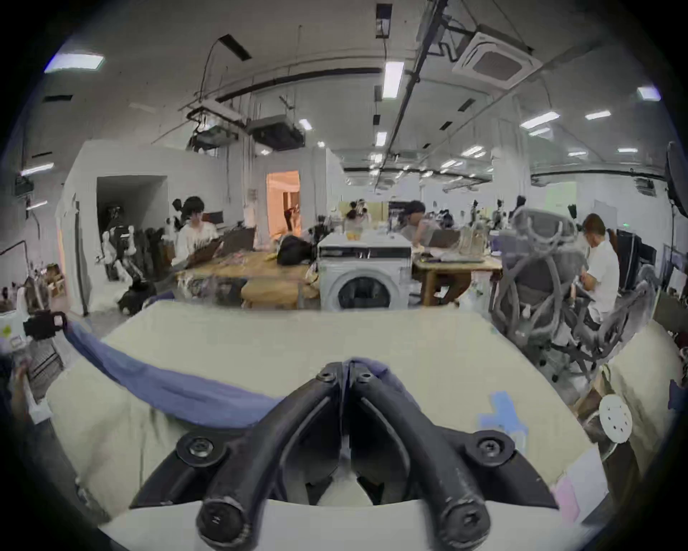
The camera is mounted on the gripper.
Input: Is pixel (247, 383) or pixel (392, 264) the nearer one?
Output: Pixel (247, 383).
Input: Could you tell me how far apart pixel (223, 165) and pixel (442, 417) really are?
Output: 687 cm.
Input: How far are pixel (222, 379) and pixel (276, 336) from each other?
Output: 27 cm.
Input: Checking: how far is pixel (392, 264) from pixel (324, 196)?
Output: 520 cm.
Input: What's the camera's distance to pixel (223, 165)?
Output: 481 cm.
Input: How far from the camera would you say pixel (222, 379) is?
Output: 49 cm.
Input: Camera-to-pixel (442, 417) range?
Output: 38 cm.
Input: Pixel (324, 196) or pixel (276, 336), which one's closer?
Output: Pixel (276, 336).
